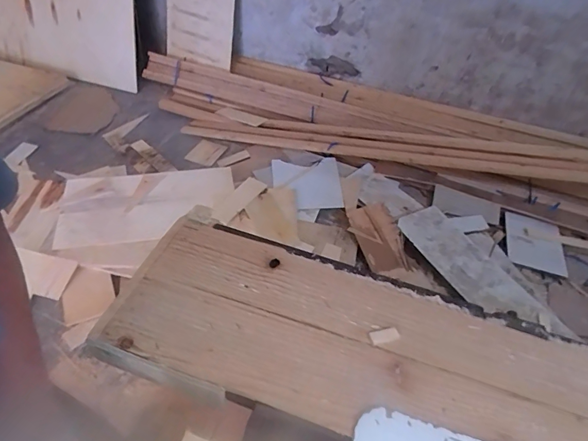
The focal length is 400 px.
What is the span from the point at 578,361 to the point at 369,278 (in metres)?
0.30

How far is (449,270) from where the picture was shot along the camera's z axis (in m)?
1.58

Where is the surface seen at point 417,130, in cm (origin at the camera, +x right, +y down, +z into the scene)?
(63.6, -46.2, 206.8)

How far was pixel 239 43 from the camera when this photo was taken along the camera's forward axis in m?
2.61

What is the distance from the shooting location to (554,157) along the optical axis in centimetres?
164.6

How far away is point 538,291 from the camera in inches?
63.18

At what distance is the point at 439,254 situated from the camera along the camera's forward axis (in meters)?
1.64

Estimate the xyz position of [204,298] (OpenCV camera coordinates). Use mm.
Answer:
(-128, 112, 578)

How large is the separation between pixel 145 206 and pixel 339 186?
0.91 meters

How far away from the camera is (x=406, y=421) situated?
466 mm

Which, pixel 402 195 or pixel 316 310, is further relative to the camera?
pixel 402 195

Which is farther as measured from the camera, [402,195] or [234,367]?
[402,195]

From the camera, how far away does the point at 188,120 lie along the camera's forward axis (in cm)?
248.6

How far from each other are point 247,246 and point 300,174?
4.535ft

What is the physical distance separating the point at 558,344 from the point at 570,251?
4.857 feet

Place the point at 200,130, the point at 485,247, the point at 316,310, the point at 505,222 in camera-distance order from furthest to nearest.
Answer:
the point at 200,130 > the point at 505,222 > the point at 485,247 > the point at 316,310

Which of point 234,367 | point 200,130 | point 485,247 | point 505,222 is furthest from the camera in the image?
point 200,130

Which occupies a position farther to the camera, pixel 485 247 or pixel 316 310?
pixel 485 247

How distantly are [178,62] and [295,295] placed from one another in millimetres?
2402

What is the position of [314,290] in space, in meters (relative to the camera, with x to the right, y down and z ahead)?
(0.030, 0.104, 0.598)

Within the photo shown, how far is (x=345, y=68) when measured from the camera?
2.44 metres

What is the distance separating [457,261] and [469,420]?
1.22m

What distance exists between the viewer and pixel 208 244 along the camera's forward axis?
0.65 metres
